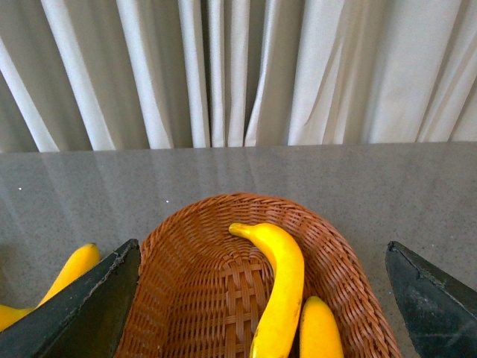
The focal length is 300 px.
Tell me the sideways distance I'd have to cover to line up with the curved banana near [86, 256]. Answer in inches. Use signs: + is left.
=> 7.6
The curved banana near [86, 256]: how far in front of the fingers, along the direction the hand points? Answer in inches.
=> 7.4
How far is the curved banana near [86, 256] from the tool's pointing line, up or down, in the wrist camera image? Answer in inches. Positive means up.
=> -7.4
